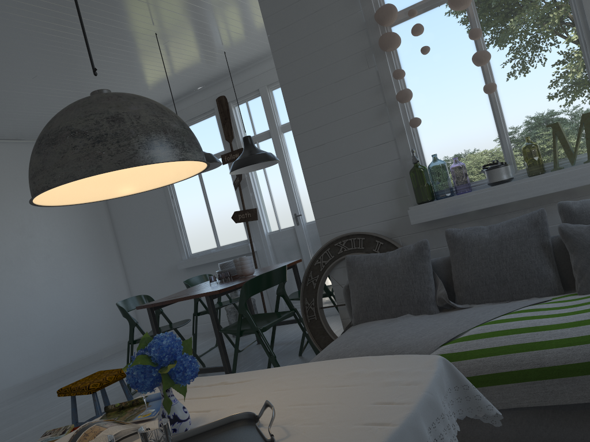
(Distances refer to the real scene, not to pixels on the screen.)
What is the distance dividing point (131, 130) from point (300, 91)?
295 centimetres

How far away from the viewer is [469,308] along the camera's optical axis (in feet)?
10.3

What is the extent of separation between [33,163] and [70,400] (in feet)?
17.1

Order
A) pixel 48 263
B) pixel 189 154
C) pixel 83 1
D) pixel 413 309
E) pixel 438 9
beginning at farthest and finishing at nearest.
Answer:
pixel 48 263 > pixel 83 1 > pixel 438 9 > pixel 413 309 > pixel 189 154

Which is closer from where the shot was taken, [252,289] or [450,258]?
[450,258]

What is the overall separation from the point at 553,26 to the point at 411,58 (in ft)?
3.17

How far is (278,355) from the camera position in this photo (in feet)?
18.0

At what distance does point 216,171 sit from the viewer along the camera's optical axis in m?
7.86

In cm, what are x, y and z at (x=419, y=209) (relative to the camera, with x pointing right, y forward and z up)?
(91, 376, 16)

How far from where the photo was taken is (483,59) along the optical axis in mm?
3414

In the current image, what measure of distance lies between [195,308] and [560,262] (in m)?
4.33

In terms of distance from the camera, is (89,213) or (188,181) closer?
(188,181)

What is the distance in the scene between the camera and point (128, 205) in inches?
347

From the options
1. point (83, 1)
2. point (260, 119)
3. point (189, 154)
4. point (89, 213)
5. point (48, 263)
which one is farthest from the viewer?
point (89, 213)

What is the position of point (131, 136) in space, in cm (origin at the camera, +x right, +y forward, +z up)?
(-48, 151, 28)

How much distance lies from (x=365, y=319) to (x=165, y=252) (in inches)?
224

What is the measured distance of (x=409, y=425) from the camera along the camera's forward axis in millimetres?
1421

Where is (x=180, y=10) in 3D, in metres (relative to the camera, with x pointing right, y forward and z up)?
(-1.14, 5.08, 2.19)

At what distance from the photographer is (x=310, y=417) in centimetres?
159

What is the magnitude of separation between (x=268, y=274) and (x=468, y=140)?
1.88 meters

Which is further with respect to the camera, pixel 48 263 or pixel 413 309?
pixel 48 263

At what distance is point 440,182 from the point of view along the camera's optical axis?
1049 cm

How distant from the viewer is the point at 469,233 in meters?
3.34
